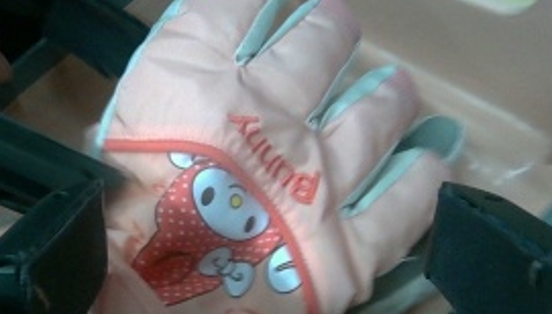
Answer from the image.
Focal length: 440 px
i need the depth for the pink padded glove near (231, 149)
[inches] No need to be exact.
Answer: 5 in from the camera.
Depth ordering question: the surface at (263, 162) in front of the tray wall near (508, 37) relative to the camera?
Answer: yep
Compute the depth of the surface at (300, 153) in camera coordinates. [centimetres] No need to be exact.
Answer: 13 cm or so.
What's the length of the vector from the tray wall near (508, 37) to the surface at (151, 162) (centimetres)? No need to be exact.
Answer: That's roughly 15 cm.
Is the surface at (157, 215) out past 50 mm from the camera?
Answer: yep
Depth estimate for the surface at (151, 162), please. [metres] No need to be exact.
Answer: Somewhere near 0.12 m.
